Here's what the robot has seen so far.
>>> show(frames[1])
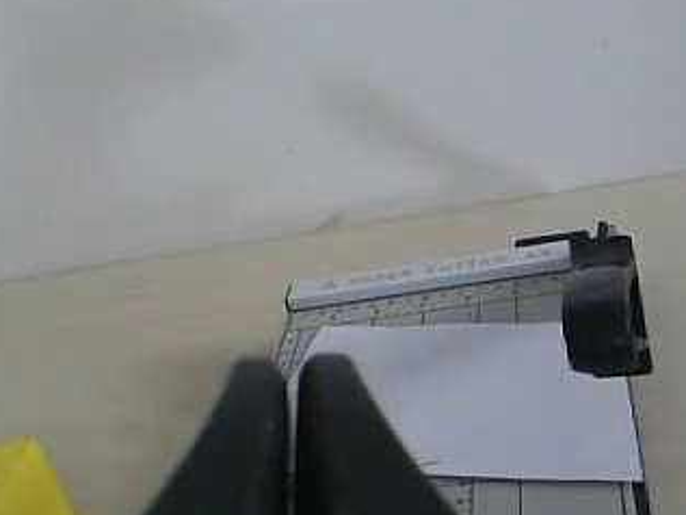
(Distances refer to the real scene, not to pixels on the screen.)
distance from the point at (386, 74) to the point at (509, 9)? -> 9.4 centimeters
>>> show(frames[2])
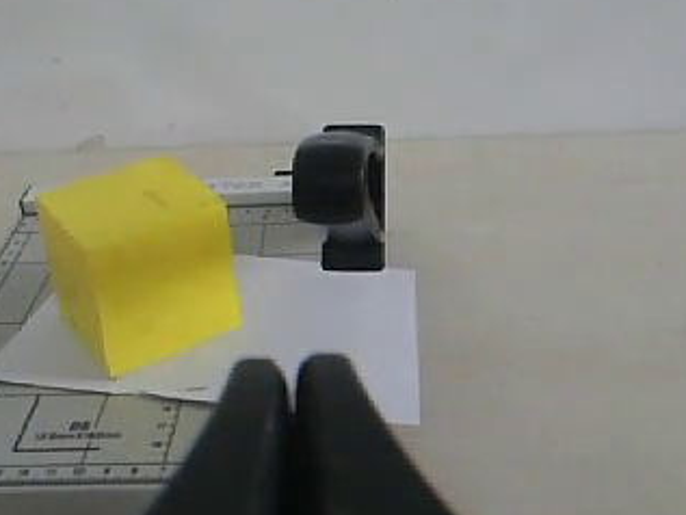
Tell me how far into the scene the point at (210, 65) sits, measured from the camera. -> 69.6 centimeters
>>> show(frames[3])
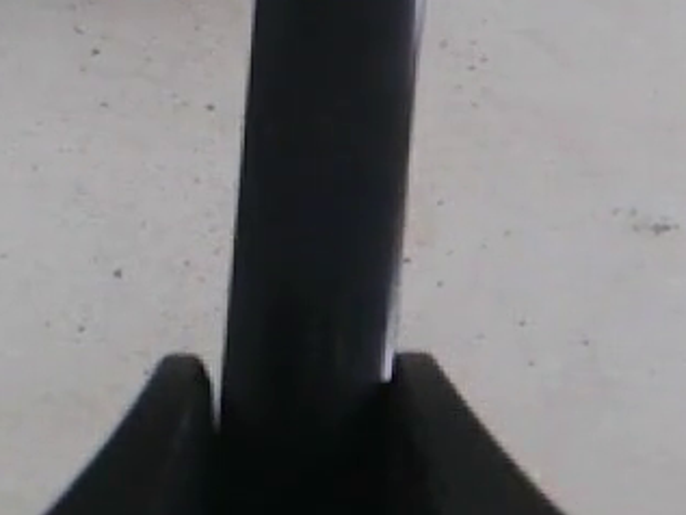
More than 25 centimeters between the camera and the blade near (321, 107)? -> no
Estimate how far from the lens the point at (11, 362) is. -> 18.3 centimeters
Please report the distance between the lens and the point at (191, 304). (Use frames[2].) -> 44.3 centimeters
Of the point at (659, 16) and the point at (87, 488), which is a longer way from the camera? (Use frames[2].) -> the point at (659, 16)
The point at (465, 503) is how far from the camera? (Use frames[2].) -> 42.2 centimeters
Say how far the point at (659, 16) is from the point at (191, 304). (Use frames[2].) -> 37.7 centimeters
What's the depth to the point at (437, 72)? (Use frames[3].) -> 18.6 centimeters
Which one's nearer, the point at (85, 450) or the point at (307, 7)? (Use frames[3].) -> the point at (307, 7)
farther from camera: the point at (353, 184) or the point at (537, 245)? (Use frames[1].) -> the point at (353, 184)
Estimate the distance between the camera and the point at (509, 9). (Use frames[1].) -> 68.0 centimeters
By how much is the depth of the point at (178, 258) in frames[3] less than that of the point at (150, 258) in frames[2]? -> 23.8 centimeters
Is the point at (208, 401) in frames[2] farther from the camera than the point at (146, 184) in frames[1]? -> no
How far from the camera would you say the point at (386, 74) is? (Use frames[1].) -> 72.0 centimeters
